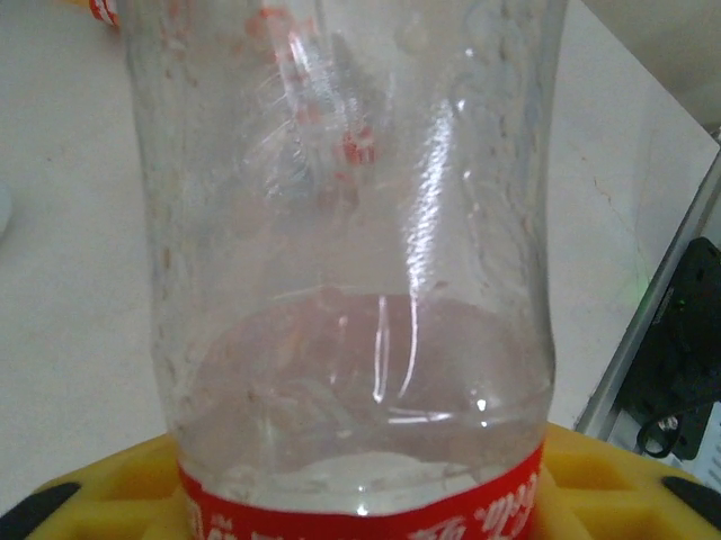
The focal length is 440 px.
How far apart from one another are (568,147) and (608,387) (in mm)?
205

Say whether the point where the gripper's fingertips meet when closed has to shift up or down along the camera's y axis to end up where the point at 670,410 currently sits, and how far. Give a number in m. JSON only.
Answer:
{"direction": "down", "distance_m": 0.069}

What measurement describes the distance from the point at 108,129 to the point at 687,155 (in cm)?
51.9

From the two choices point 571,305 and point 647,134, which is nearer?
point 571,305

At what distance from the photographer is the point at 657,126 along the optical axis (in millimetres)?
446

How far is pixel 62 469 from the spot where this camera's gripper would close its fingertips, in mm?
184

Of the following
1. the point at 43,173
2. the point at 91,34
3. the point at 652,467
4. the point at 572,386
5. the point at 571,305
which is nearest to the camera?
the point at 652,467

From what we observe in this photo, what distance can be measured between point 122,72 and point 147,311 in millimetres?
151

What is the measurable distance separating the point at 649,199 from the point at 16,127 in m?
0.484

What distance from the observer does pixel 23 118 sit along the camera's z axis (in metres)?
0.242

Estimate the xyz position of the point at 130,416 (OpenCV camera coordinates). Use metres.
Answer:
(-0.113, 0.072, 0.216)

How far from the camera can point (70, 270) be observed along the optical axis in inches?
8.92

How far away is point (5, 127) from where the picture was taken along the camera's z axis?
237 millimetres

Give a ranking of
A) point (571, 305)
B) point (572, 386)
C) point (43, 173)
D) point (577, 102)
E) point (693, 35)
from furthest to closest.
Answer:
point (693, 35)
point (577, 102)
point (571, 305)
point (572, 386)
point (43, 173)

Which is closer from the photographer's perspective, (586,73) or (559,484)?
(559,484)

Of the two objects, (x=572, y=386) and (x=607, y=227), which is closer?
(x=572, y=386)

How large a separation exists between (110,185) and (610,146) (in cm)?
41.1

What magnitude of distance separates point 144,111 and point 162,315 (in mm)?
126

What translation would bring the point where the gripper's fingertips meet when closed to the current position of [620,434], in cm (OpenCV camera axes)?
(18.2, 8.2, 21.7)

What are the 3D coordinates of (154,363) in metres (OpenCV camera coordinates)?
(-0.106, 0.049, 0.226)

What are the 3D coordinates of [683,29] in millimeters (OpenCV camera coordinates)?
(357, -266, 487)

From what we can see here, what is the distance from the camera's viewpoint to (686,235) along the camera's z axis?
407 millimetres

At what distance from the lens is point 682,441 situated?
1.049ft

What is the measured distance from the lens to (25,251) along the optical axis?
8.75 inches

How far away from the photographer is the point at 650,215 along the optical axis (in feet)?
1.306

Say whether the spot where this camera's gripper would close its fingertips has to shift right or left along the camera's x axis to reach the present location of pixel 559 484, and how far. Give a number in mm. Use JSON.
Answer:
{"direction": "right", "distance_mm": 30}

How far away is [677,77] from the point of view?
20.37 inches
